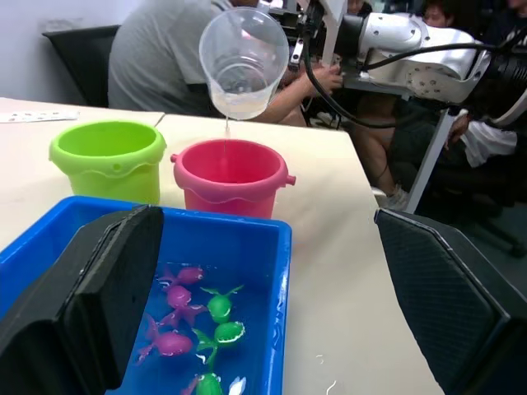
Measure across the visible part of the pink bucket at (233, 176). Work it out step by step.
Real span ≈ 11.9 cm
Endpoints: (174, 170), (294, 183)
Span in the image = √((294 - 174)² + (183 - 170)²) = 121 px
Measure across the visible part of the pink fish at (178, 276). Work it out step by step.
Real span ≈ 3.6 cm
Endpoints: (161, 276), (202, 278)
Span in the image = √((202 - 161)² + (278 - 276)²) = 41 px
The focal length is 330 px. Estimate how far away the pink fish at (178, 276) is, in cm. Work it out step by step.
Depth = focal length · real span / span in the image = 330 · 3.6 / 41 = 29.0 cm
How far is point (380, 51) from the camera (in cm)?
31.8
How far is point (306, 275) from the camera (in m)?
0.331
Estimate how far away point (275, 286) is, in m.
0.215
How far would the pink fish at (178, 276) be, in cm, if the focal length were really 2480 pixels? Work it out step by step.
Depth = focal length · real span / span in the image = 2480 · 3.6 / 41 = 217.8 cm
